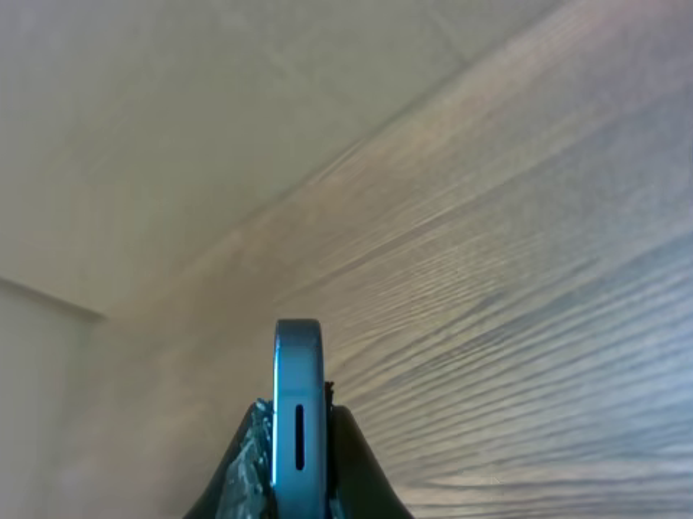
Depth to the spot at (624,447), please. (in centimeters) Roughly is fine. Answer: 27
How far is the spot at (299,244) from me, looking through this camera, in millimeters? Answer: 556
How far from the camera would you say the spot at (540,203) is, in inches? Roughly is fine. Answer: 14
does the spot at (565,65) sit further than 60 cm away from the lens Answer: no
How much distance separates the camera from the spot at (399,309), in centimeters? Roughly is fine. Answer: 42
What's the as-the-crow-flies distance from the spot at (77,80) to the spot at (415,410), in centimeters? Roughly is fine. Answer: 48
